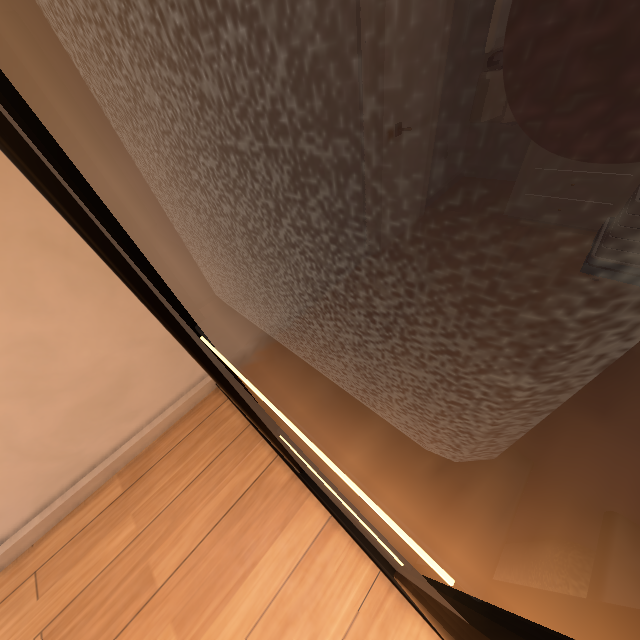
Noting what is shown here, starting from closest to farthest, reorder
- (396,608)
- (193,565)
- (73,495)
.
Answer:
(396,608)
(193,565)
(73,495)

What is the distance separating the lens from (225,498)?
4.449 feet

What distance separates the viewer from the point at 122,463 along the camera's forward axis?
1.546m

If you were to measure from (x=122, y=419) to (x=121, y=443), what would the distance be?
192 millimetres

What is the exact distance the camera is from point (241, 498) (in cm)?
134.4

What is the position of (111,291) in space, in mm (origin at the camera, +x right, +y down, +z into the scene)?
(-997, -136, 1196)

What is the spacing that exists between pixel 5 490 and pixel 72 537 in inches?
16.33

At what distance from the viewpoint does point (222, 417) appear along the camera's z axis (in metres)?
1.682

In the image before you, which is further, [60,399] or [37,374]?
[60,399]

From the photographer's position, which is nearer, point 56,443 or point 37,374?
point 37,374

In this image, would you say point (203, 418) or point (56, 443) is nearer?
point (56, 443)

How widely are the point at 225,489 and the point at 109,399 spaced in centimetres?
81.9

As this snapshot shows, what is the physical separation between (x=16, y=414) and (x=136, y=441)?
58.5cm

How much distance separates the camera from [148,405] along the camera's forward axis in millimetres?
1587

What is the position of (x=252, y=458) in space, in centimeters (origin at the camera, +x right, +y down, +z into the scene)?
(-39.8, 81.6, 147.4)

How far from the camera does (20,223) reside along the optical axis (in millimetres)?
911

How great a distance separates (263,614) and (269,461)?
1.898 feet

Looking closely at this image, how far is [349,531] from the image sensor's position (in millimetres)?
1138

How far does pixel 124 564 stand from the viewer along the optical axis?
1233 millimetres

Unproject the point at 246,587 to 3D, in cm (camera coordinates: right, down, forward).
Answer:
(-32.6, 118.7, 110.9)

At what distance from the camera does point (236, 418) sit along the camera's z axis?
1.661 meters

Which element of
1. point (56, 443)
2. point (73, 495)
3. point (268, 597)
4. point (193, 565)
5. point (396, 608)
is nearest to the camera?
point (396, 608)

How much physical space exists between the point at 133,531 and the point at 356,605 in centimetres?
117.4
